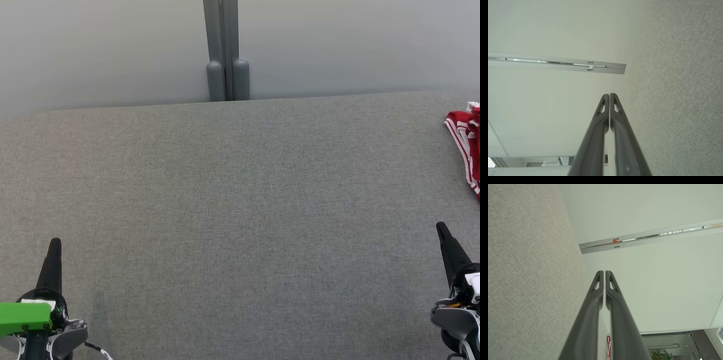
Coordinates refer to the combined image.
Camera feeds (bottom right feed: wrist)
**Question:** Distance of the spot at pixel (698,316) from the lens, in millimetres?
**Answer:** About 1027 mm

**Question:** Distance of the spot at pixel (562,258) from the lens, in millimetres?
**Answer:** About 277 mm

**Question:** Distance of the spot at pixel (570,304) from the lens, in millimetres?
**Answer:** About 290 mm

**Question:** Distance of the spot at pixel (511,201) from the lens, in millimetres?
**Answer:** About 161 mm

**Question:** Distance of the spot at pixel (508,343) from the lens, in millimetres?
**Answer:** About 141 mm

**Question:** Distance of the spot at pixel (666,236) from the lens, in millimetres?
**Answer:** About 690 mm

